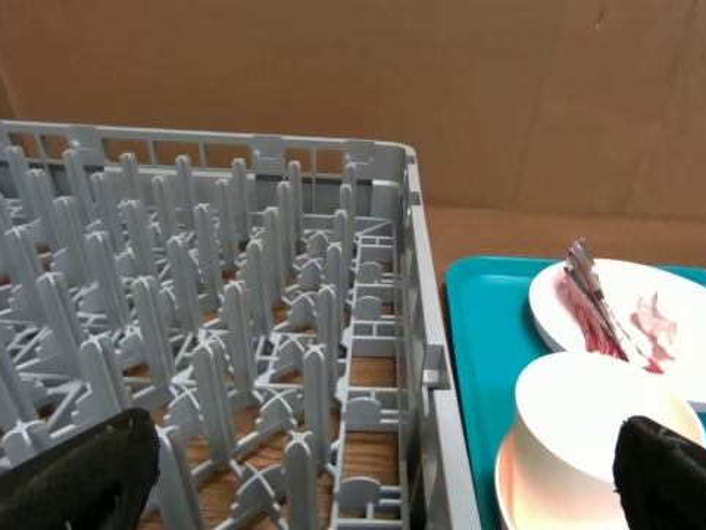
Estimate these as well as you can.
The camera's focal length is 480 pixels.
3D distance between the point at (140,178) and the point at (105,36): 7.3 inches
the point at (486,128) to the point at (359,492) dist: 17.5 inches
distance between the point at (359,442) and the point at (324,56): 16.3 inches
